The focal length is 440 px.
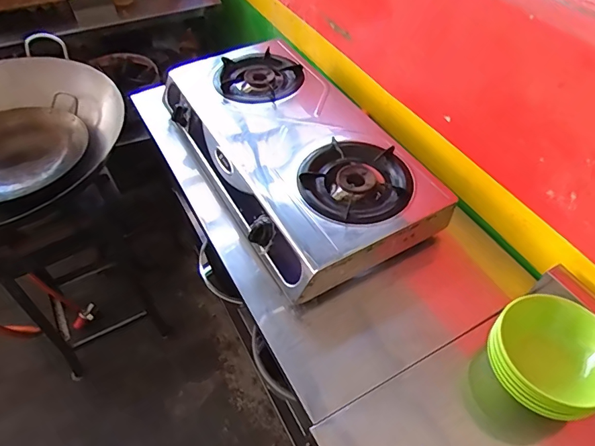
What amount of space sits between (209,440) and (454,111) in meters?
1.31

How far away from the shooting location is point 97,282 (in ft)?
5.79

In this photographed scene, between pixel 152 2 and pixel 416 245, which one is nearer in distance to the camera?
pixel 416 245

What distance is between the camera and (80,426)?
1.55m

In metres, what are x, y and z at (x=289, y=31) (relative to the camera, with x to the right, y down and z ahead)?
(-0.027, -0.608, 1.401)

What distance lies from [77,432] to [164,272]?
62.8cm

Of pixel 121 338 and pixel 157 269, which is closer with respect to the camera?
pixel 121 338

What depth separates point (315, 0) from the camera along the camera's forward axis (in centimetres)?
125.1

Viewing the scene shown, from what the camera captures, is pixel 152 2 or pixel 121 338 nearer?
pixel 121 338

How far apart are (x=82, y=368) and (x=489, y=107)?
4.971 ft

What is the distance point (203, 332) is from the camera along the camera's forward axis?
1.74 m

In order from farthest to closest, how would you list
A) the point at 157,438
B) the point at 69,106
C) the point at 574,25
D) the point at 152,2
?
the point at 152,2
the point at 157,438
the point at 69,106
the point at 574,25

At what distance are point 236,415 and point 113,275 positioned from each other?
0.73 meters

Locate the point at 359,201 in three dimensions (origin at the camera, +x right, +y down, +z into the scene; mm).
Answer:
(123, -43, 876)

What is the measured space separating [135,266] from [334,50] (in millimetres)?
1136

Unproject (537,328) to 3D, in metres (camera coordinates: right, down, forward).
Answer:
(0.373, 0.165, 0.687)

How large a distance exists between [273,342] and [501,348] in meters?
0.38

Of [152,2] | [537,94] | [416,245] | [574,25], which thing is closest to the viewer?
[574,25]

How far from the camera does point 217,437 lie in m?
1.52

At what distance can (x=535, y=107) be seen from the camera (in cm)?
76.4

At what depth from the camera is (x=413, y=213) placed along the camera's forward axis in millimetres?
830

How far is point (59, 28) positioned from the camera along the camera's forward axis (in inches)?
62.85

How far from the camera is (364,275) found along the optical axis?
2.834 ft
